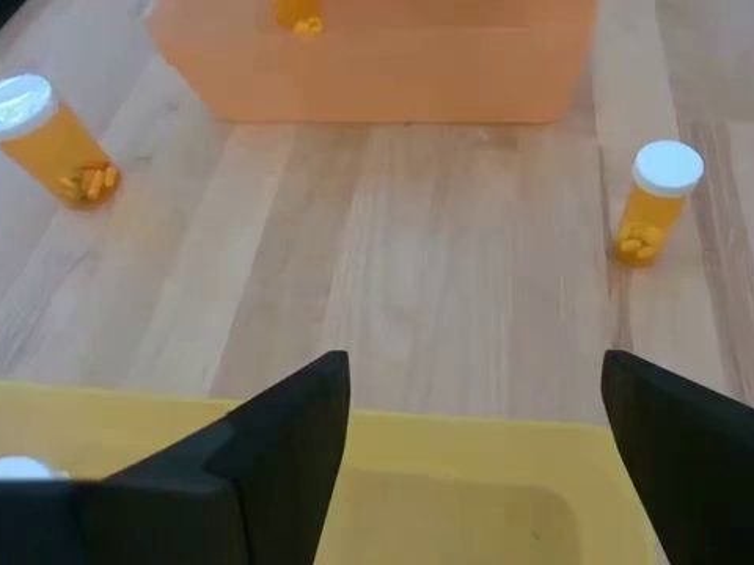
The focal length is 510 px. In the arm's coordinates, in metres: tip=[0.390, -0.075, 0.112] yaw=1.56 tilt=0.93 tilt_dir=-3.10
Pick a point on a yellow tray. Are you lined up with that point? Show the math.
Yellow tray: pixel (443, 470)
Going straight down, the gripper lands at: (479, 491)
Offset right in the picture ≈ -0.014 m
Offset up in the picture ≈ 0.009 m
Picture right, in the arm's axes = (cos(yaw), sin(yaw)) = (cos(1.56), sin(1.56)) = (0.011, 1.000)
Picture up, in the arm's axes = (-sin(yaw), cos(yaw)) = (-1.000, 0.011)
Move = offset right × picture right + offset up × picture up = -0.014 × (0.011, 1.000) + 0.009 × (-1.000, 0.011) = (-0.009, -0.014) m
New position = tip + move = (0.390, -0.075) + (-0.009, -0.014) = (0.381, -0.089) m
Distance to move = √((-0.009)² + (-0.014)²) = 0.017 m
Lined up (within 0.02 m)? 0.017 < 0.02, so yes
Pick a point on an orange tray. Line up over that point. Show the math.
Orange tray: pixel (382, 71)
Going straight down, the gripper lands at: (479, 491)
Offset right in the picture ≈ -0.043 m
Offset up in the picture ≈ 0.216 m
Picture right, in the arm's axes = (cos(yaw), sin(yaw)) = (cos(1.56), sin(1.56)) = (0.011, 1.000)
Picture up, in the arm's axes = (-sin(yaw), cos(yaw)) = (-1.000, 0.011)
Move = offset right × picture right + offset up × picture up = -0.043 × (0.011, 1.000) + 0.216 × (-1.000, 0.011) = (-0.216, -0.041) m
New position = tip + move = (0.390, -0.075) + (-0.216, -0.041) = (0.174, -0.116) m
Distance to move = √((-0.216)² + (-0.041)²) = 0.220 m
Already lined up (within 0.02 m)? 0.220 ≥ 0.02, so no
